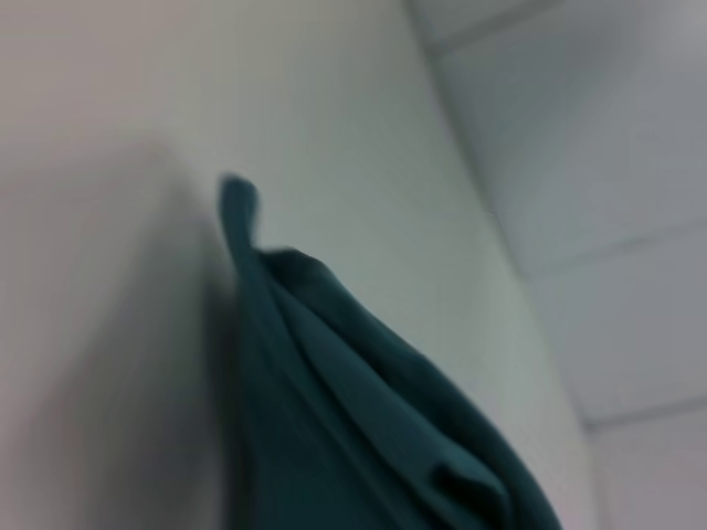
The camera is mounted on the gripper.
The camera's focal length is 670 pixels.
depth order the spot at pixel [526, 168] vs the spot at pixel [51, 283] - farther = the spot at pixel [526, 168]
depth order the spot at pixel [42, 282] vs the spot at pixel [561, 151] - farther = the spot at pixel [561, 151]
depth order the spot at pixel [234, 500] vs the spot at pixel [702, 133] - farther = the spot at pixel [702, 133]
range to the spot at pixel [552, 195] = 0.94 m
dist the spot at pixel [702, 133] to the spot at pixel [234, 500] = 0.82 m
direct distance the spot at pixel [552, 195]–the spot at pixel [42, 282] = 0.83 m
